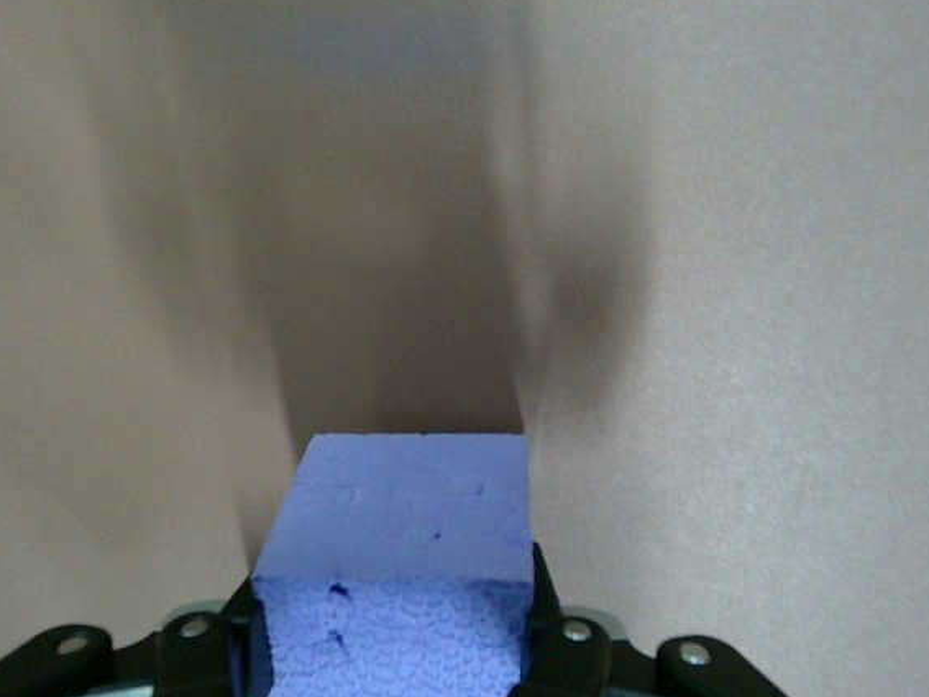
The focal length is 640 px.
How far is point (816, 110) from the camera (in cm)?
13.9
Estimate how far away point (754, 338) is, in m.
0.157
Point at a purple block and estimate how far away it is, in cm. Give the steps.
Location: (393, 579)
Edge pixels: (255, 587), (530, 587)
Size in pixels = 530 - 255 = 275 px
Actual size ≈ 5.2 cm
Depth = focal length * actual size / size in pixels = 640 * 5.2 / 275 = 12.1 cm
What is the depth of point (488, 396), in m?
0.176
